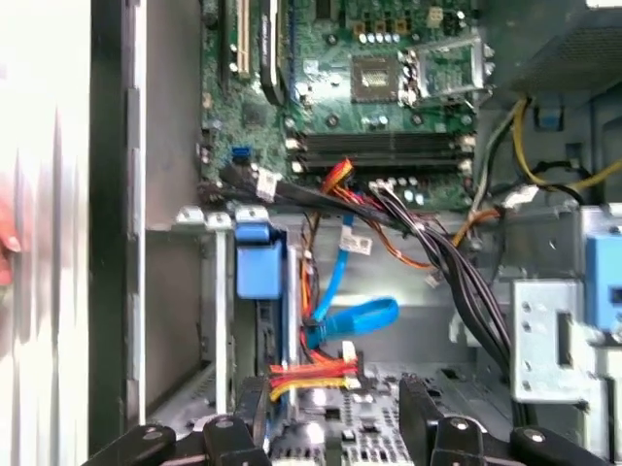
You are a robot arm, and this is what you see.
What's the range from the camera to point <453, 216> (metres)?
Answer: 0.343
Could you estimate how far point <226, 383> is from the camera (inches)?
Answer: 8.3
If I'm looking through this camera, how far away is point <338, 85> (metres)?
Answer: 0.346
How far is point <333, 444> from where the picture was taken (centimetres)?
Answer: 19.1
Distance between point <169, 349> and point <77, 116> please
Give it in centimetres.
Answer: 25.8
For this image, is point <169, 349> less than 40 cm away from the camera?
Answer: Yes.
